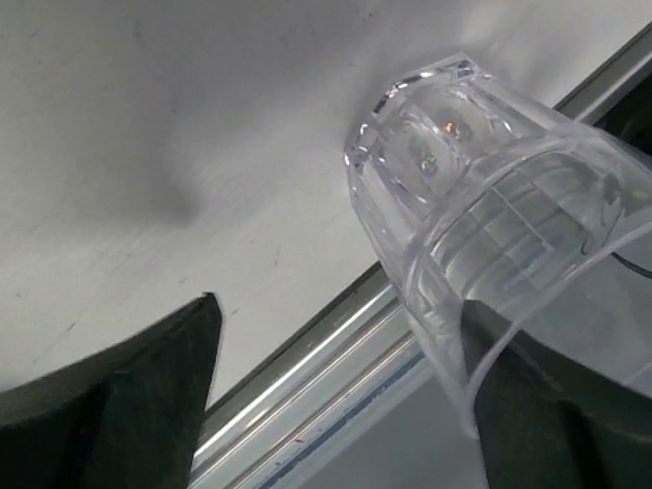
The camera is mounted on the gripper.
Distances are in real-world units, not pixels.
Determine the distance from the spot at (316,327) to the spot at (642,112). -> about 16.3 cm
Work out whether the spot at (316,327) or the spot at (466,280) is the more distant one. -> the spot at (316,327)
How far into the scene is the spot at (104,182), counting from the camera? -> about 14.9 cm
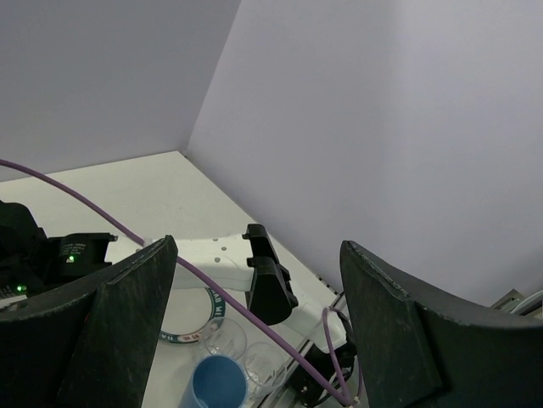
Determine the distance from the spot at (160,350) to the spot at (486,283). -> about 73.1 cm
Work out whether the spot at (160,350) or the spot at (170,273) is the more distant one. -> the spot at (160,350)
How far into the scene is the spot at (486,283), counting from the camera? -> about 76.9 cm
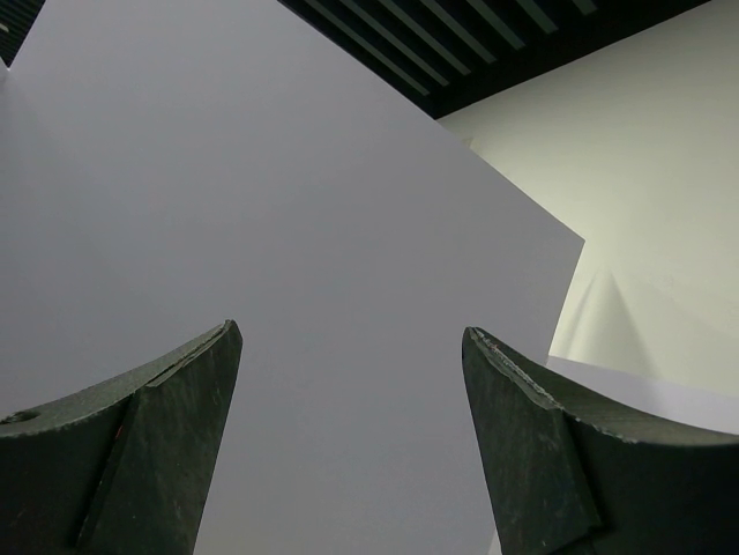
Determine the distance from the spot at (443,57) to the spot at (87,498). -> about 251.9 cm
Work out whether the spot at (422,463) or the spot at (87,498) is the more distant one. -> the spot at (422,463)
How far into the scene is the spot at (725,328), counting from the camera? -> about 101.5 cm
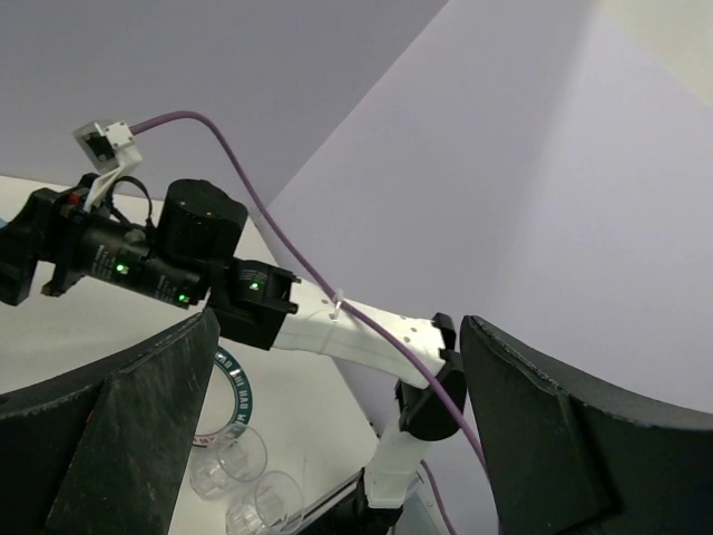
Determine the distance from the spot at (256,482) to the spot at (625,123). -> about 87.6 cm
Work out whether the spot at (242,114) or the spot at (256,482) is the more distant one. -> the spot at (242,114)
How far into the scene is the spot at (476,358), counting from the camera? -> about 12.9 cm
